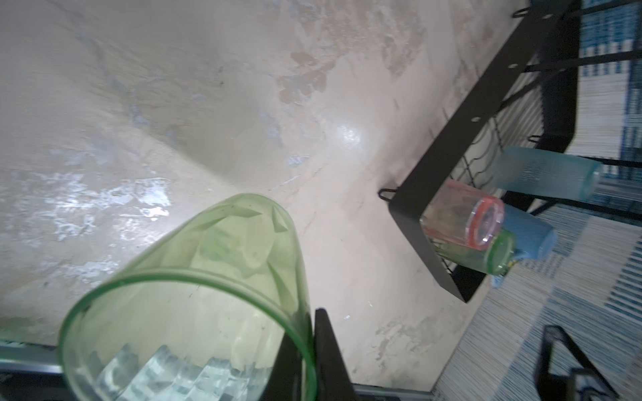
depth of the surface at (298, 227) 0.274 meters
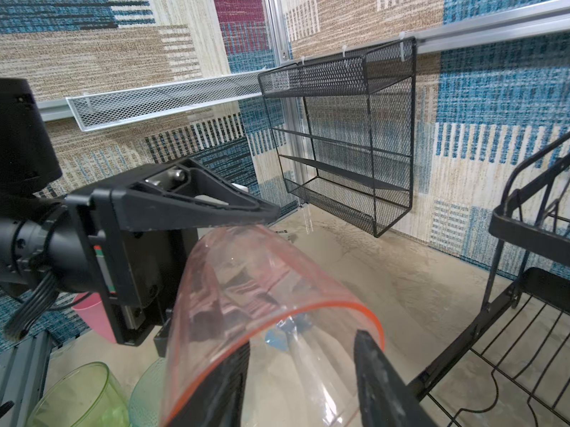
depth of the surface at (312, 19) 0.563 meters
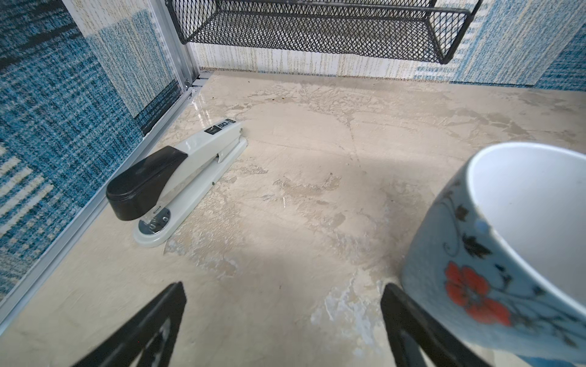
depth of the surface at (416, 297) 0.137 meters
